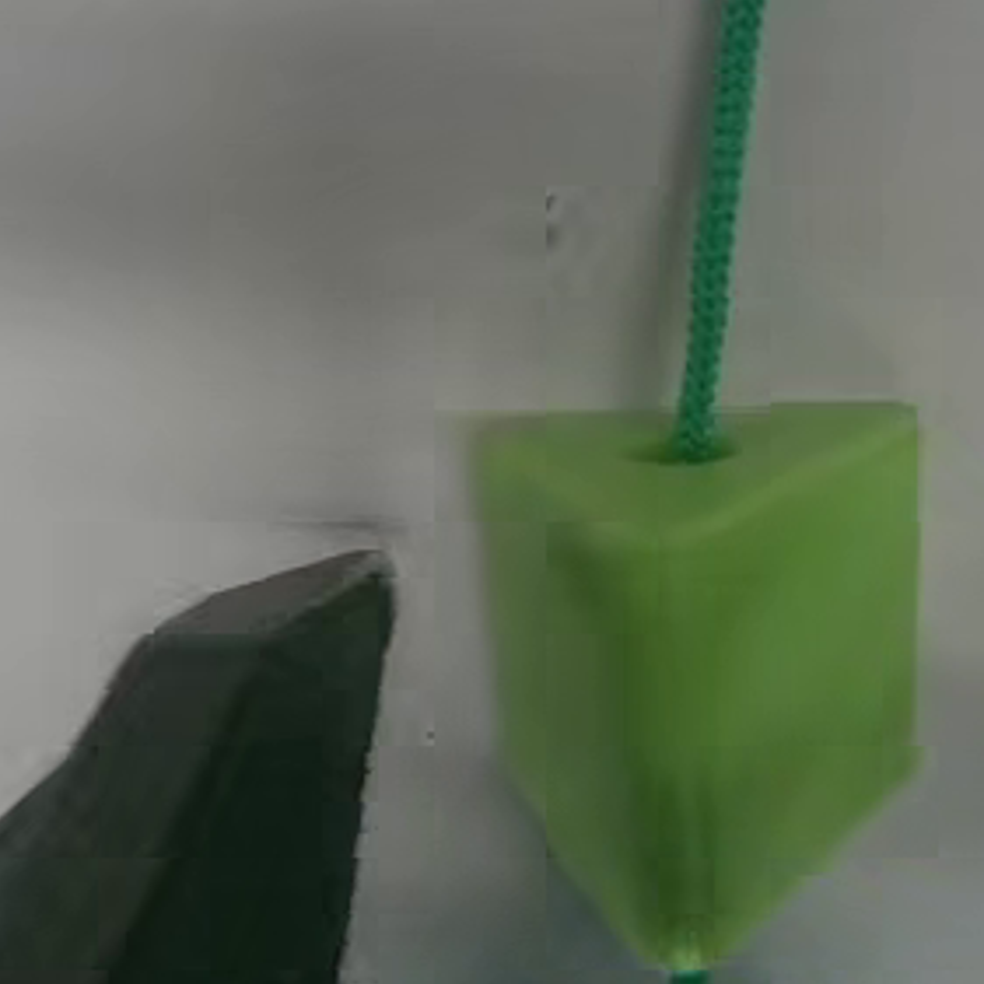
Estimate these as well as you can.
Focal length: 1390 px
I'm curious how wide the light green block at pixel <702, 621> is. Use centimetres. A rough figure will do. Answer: 3cm
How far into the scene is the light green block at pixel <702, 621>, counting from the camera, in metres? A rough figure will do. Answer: 0.08m
